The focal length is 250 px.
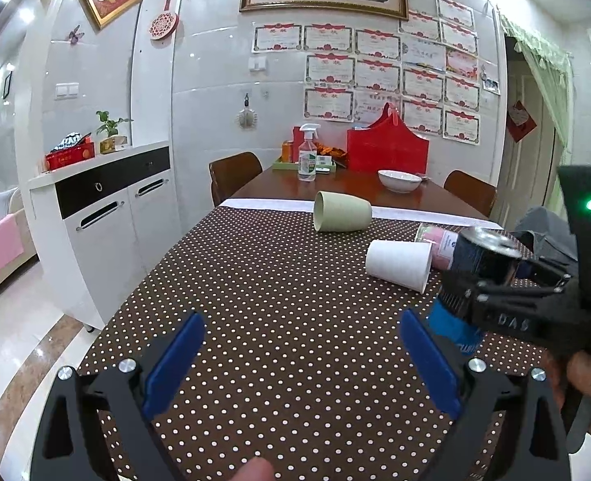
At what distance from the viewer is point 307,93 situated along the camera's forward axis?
1.22 metres

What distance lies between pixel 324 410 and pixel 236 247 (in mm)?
314

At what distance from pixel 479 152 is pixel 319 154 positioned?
105.1 centimetres

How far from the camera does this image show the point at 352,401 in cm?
18.3

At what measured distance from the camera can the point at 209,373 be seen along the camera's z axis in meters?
0.20

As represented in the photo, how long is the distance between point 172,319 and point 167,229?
4.549 ft

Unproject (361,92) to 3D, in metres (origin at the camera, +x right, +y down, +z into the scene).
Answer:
(0.361, -0.815, 1.181)

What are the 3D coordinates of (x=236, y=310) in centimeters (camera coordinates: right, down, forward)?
(-7.2, 8.4, 28.9)

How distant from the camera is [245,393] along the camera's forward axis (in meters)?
0.19

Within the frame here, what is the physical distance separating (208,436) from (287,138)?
4.586 ft

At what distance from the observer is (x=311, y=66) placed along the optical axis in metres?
1.14

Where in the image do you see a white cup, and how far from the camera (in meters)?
(398, 264), 0.312 meters

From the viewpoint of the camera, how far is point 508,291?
0.12 meters

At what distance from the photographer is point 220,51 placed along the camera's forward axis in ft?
3.71

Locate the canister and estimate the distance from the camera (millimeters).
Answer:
[479,260], 159 millimeters

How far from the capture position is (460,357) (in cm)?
6.9

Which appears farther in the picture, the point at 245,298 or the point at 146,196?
the point at 146,196

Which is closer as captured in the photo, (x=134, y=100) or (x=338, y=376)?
(x=338, y=376)
